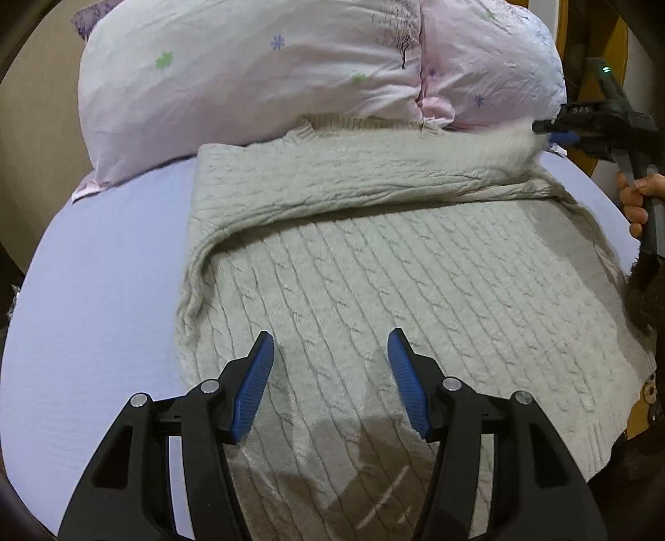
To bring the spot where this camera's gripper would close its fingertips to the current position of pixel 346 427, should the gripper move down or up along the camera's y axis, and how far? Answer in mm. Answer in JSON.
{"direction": "down", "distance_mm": 32}

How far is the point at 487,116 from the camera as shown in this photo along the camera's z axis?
331mm

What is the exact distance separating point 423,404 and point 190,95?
0.357m

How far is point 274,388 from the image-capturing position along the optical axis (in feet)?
0.344

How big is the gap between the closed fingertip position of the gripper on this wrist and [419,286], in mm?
58

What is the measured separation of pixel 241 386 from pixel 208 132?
0.315m

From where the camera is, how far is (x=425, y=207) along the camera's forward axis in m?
0.178

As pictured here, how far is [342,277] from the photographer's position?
5.49 inches

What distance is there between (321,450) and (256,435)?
2.9 cm

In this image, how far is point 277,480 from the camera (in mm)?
79

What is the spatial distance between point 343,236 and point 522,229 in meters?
0.159

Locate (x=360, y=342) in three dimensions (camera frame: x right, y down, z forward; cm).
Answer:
(1.6, 3.4, 11.8)

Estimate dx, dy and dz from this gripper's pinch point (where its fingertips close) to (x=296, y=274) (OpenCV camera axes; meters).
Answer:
(-0.017, -0.033, 0.010)

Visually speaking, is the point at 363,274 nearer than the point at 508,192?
Yes

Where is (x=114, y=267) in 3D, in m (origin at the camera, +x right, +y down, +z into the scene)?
(-0.172, -0.002, 0.153)

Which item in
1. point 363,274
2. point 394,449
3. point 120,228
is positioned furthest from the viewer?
point 120,228

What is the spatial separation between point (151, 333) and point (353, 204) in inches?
6.10

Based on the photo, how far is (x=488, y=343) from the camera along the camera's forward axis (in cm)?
11.2

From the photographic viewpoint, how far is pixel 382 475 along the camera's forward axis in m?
0.080

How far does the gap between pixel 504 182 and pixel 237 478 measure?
0.301 meters

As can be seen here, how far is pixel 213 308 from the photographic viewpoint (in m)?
0.127

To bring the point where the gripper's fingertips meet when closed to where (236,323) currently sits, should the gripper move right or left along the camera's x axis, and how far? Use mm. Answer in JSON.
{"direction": "left", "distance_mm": 46}

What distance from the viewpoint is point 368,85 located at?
0.814 feet

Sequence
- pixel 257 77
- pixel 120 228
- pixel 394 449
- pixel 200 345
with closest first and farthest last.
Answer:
pixel 394 449
pixel 200 345
pixel 120 228
pixel 257 77

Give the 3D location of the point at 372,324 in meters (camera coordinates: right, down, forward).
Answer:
(0.022, 0.027, 0.123)

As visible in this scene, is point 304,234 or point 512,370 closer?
point 512,370
